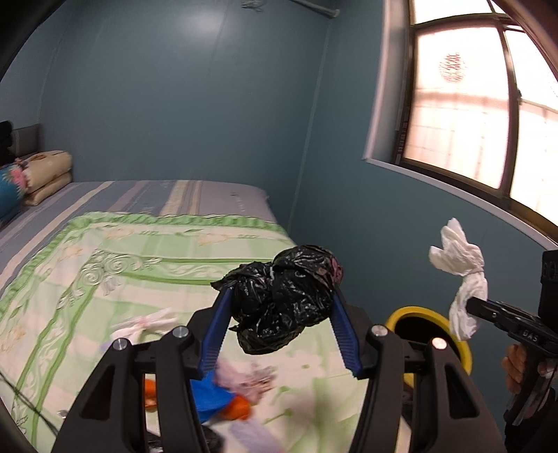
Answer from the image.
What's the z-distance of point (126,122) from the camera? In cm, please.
About 116.8 cm
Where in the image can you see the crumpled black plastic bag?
(283,296)
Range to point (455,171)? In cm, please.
About 60.7 cm
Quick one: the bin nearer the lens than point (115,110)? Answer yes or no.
Yes
